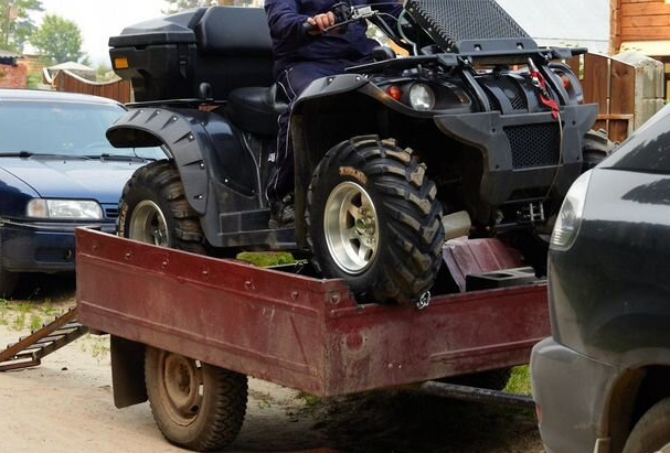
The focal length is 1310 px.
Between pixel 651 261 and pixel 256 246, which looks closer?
pixel 651 261

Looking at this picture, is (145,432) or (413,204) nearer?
(413,204)

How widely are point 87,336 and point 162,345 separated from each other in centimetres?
391

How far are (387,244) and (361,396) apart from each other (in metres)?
2.66

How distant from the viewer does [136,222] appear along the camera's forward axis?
7555mm

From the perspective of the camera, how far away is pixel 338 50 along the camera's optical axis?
6964 millimetres

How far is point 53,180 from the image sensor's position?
11.7m

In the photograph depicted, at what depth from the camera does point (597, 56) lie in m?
12.0

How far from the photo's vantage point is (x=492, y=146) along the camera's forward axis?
5899 millimetres

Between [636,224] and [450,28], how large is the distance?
2285 mm

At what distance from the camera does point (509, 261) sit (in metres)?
6.94

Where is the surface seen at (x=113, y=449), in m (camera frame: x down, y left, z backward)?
(1.19, 1.19, -7.03)

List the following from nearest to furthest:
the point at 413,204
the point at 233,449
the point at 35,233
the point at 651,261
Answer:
1. the point at 651,261
2. the point at 413,204
3. the point at 233,449
4. the point at 35,233

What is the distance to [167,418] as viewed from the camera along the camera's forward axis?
282 inches

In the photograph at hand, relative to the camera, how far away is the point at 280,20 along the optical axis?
683cm

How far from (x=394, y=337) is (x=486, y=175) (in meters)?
0.84

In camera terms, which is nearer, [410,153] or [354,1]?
[410,153]

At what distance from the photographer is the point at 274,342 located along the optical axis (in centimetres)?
602

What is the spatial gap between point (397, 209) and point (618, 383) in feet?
5.23

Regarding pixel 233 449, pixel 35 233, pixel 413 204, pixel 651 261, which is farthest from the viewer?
pixel 35 233

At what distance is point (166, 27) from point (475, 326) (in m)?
2.82

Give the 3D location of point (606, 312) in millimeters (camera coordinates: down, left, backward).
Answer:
(284, -895, -4307)

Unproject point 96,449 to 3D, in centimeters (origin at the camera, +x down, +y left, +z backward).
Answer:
(118, 126, -698)
